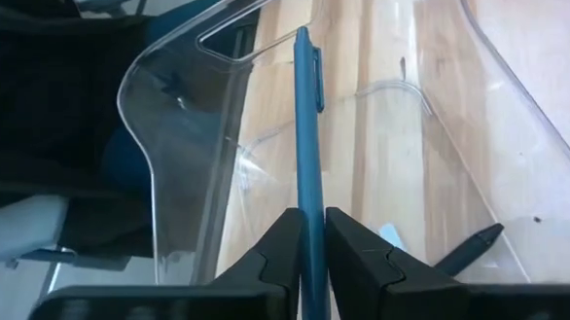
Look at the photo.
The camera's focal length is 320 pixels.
| camera-to-spot at pixel (458,154) distance | 194 mm. |
| camera-to-spot at pixel (313,83) distance | 138 mm. |
| camera-to-spot at pixel (121,33) distance | 702 mm. |
| camera-to-spot at pixel (294,258) distance | 71 mm. |
| camera-to-spot at pixel (285,279) distance | 61 mm. |
| camera-to-spot at pixel (5,258) distance | 522 mm. |
